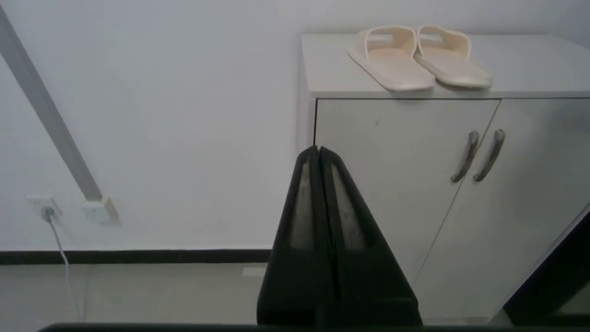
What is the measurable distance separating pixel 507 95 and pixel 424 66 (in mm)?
118

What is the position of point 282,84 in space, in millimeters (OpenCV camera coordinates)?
(-24, -187, 660)

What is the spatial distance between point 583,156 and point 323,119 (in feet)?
1.461

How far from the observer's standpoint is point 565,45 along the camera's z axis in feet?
1.905

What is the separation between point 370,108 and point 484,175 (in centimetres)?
23.4

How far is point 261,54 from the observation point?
627mm

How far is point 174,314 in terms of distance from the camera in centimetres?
89.2

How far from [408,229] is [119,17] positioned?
68.1cm

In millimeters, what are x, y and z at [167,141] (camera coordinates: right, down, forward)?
(-307, -67, 728)

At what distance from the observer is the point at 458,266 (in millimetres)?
645

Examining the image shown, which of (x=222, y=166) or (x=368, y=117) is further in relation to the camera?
(x=222, y=166)

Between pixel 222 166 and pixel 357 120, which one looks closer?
pixel 357 120

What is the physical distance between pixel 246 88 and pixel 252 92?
1.6 cm

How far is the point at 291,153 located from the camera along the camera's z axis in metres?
0.748

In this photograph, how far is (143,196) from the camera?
82.9 cm

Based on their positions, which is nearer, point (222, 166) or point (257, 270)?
point (222, 166)

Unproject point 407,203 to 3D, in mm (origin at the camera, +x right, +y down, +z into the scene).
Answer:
(196, 59, 514)

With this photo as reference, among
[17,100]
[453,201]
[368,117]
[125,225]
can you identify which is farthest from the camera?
[125,225]

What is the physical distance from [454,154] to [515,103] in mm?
104

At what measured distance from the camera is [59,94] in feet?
2.111

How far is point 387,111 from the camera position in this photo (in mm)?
401

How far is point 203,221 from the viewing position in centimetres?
90.3

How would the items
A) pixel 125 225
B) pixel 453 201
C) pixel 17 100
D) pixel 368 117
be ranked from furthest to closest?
1. pixel 125 225
2. pixel 17 100
3. pixel 453 201
4. pixel 368 117
